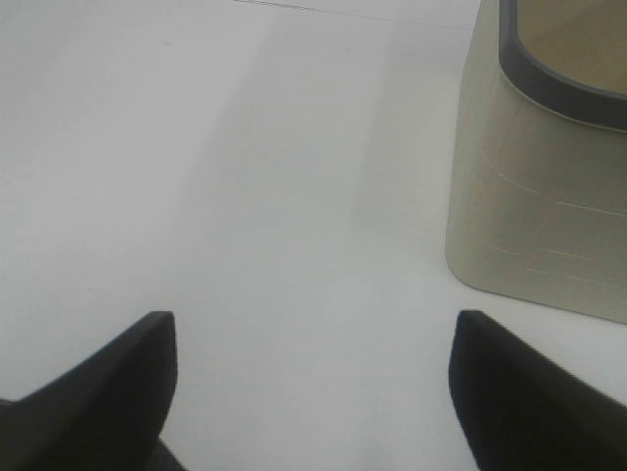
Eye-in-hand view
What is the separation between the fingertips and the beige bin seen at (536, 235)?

The gap is 25.0 cm.

